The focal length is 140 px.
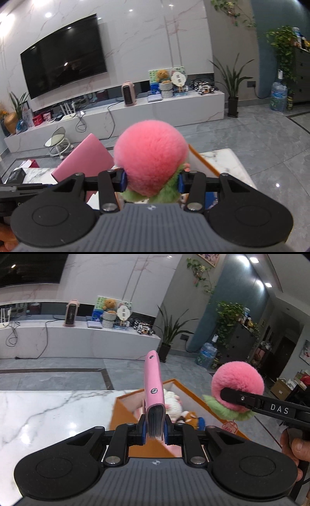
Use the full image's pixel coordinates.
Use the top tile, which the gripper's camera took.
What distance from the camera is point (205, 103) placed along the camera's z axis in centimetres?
144.1

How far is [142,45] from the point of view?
4.504 ft

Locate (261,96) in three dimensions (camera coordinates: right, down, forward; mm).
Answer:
(1621, -504, 1676)

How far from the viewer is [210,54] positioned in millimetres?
1416

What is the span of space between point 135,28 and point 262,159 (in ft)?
5.685

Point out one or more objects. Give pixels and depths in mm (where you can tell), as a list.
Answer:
- white stool (58,143): 1311 mm
- low TV bench (136,112): 1461 mm
- black box (14,174)

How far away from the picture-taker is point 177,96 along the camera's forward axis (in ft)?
4.894

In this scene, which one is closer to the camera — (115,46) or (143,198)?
(143,198)

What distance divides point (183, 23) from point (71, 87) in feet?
4.986

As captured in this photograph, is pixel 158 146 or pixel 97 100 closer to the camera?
pixel 158 146

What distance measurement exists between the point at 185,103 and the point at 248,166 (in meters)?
0.868

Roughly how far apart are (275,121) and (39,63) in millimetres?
2986

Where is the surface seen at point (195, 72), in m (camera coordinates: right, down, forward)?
(0.500, -0.671, 1.529)

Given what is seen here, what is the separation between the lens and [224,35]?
1.307 meters

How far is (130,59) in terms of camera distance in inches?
56.74

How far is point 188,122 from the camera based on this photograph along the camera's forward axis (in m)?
1.533

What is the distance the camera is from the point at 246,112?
1580 mm

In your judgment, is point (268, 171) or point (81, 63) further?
point (81, 63)
